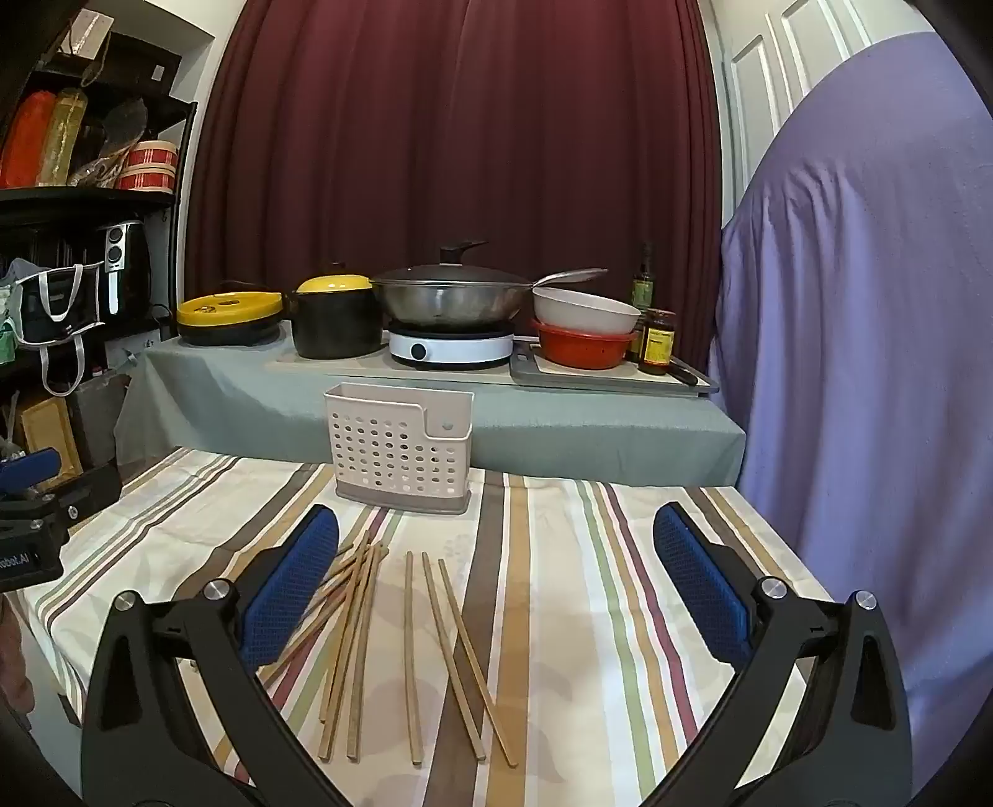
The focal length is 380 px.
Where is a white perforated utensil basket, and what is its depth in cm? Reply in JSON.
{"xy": [398, 441], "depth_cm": 45.2}
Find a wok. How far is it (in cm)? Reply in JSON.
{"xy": [439, 295], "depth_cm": 62.7}
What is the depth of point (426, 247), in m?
1.073
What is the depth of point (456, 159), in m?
0.935
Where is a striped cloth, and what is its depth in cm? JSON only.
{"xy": [605, 679], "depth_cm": 24.4}
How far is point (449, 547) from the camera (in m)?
0.416
